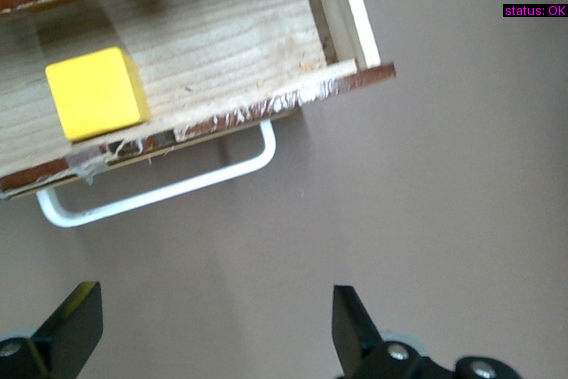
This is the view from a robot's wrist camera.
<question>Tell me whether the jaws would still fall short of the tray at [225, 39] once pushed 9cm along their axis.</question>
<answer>yes</answer>
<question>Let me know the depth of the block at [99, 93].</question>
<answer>about 25.4cm</answer>
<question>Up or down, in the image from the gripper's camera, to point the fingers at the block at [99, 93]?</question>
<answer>up</answer>
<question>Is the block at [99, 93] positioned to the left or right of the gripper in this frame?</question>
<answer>left</answer>
